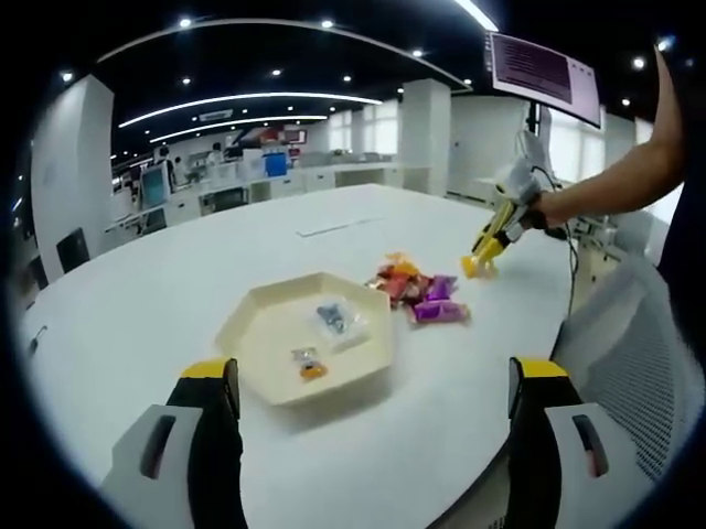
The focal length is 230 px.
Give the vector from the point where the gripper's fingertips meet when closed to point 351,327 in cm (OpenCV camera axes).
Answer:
(-1.9, 3.0, 15.3)

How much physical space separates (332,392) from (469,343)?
0.572ft

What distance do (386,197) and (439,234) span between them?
0.487 meters

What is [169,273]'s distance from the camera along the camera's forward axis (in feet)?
1.316

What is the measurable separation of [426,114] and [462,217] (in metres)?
4.153

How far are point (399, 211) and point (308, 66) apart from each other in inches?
177.97

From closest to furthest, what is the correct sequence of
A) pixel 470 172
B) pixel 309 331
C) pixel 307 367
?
pixel 307 367 → pixel 309 331 → pixel 470 172

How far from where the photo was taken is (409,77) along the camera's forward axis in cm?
376.7

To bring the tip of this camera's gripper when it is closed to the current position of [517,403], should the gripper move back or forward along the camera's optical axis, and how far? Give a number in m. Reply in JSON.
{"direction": "back", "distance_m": 0.061}

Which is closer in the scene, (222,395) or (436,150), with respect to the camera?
(222,395)

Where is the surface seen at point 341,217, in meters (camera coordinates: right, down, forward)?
(-0.090, -0.145, 0.741)

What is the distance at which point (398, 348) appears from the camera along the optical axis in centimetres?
26.1

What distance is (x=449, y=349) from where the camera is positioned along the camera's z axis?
10.01 inches

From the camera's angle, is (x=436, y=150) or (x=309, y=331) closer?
(x=309, y=331)

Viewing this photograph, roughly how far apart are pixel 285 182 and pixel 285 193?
123 mm

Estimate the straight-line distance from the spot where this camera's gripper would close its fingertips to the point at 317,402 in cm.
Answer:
11.9

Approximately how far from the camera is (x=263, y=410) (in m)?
0.176

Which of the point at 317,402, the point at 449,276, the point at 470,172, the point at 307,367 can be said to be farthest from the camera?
the point at 470,172

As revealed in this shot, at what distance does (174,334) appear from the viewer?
245 mm

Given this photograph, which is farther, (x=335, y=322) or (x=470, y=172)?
(x=470, y=172)

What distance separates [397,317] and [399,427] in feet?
0.523

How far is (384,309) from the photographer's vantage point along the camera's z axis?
0.957ft

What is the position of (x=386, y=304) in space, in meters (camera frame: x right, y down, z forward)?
(0.022, 0.053, 0.291)

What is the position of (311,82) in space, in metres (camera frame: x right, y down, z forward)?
(-1.300, -4.062, 3.968)

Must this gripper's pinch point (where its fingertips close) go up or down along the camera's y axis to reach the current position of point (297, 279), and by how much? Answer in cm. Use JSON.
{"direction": "up", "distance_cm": 2.5}

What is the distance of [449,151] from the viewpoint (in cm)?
478.9

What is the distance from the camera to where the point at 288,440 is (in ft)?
0.496
